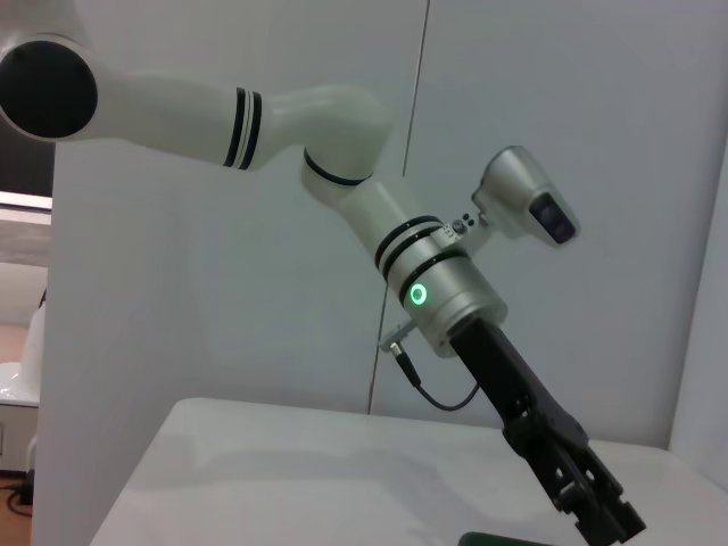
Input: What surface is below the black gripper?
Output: A white tabletop
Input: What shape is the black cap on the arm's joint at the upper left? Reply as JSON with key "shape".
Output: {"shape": "round"}
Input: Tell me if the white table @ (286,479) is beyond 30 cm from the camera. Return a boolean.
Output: true
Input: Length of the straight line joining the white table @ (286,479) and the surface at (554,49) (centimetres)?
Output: 53.9
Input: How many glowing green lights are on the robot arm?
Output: Just one
